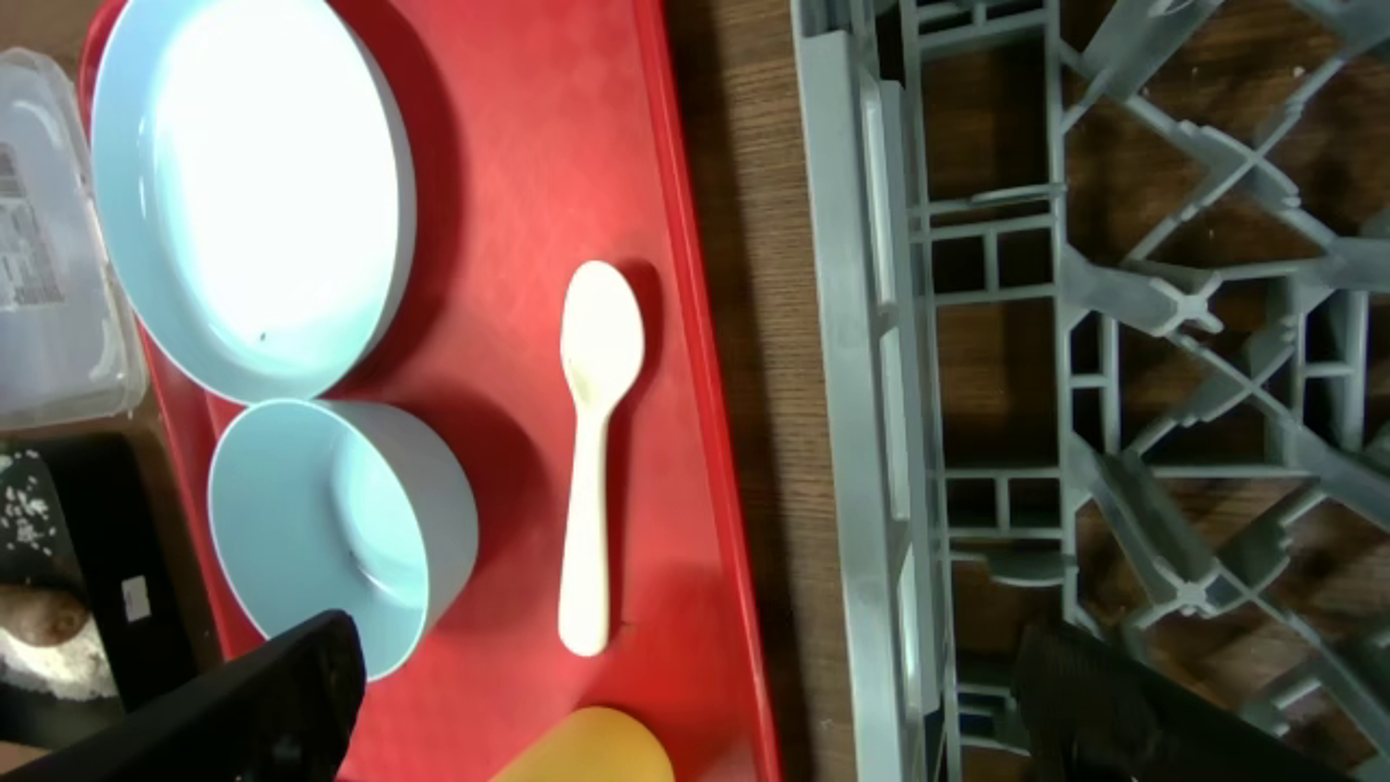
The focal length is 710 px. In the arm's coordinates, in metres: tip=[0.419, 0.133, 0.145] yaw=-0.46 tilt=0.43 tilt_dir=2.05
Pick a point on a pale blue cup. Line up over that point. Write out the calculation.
Pale blue cup: at (339, 496)
Where the gripper would land: (849, 418)
Offset right in the picture ≈ -0.231 m
Offset up in the picture ≈ -0.055 m
Picture right, in the arm's axes = (cos(yaw), sin(yaw)) = (cos(-0.46), sin(-0.46)) = (0.896, -0.444)
Picture up, in the arm's axes = (-sin(yaw), cos(yaw)) = (0.444, 0.896)
Move = offset right · picture right + offset up · picture up = -0.231 · (0.896, -0.444) + (-0.055) · (0.444, 0.896) = (-0.231, 0.053) m
New position = tip + move = (0.419, 0.133) + (-0.231, 0.053) = (0.188, 0.186) m
Distance to move = √((-0.231)² + 0.053²) = 0.237 m
Already lined up (within 0.02 m)? 0.237 ≥ 0.02, so no
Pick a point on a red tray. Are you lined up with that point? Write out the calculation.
Red tray: at (533, 87)
Where the gripper would land: (849, 418)
Offset right in the picture ≈ -0.118 m
Offset up in the picture ≈ 0.114 m
Picture right, in the arm's axes = (cos(yaw), sin(yaw)) = (cos(-0.46), sin(-0.46)) = (0.896, -0.444)
Picture up, in the arm's axes = (-sin(yaw), cos(yaw)) = (0.444, 0.896)
Move = offset right · picture right + offset up · picture up = -0.118 · (0.896, -0.444) + 0.114 · (0.444, 0.896) = (-0.055, 0.155) m
New position = tip + move = (0.419, 0.133) + (-0.055, 0.155) = (0.364, 0.288) m
Distance to move = √((-0.055)² + 0.155²) = 0.164 m
Lined up (within 0.02 m)? 0.164 ≥ 0.02, so no
